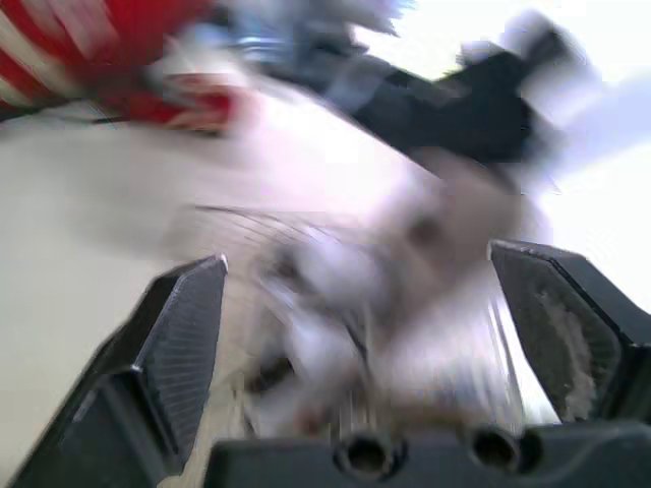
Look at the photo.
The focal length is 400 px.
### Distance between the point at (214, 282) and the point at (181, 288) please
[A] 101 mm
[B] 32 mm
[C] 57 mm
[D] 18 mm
D

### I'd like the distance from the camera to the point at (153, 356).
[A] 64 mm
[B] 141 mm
A

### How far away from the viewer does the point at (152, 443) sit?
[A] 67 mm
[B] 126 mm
A

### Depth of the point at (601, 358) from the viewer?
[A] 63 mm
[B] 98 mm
A

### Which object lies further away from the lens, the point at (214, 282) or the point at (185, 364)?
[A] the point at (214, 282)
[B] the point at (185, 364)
A

